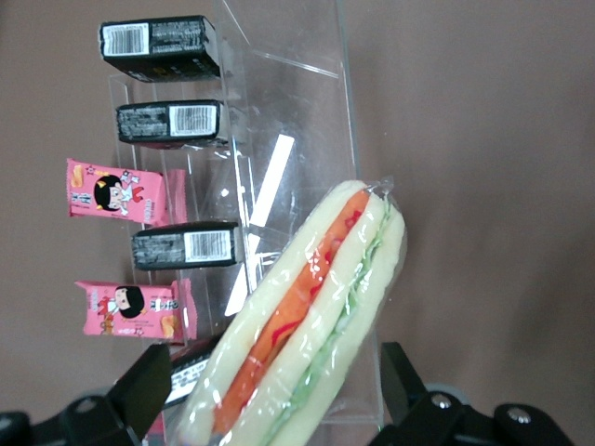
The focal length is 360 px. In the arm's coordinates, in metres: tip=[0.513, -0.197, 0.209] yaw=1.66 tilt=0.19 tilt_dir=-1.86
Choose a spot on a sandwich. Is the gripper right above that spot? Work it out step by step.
Sandwich: at (316, 307)
Where the gripper would land: (279, 346)
Gap right in the picture ≈ 0.015 m
Gap up in the picture ≈ 0.016 m
Picture right, in the arm's axes = (cos(yaw), sin(yaw)) = (cos(1.66), sin(1.66)) = (-0.089, 0.996)
Picture up, in the arm's axes = (-sin(yaw), cos(yaw)) = (-0.996, -0.089)
Move = gap right * picture right + gap up * picture up = 0.015 * (-0.089, 0.996) + 0.016 * (-0.996, -0.089) = (-0.017, 0.014) m
New position = tip + move = (0.513, -0.197) + (-0.017, 0.014) = (0.496, -0.183) m
Length of the move = sqrt((-0.017)^2 + 0.014^2) = 0.022 m
Lined up (within 0.02 m)? 0.022 >= 0.02, so no
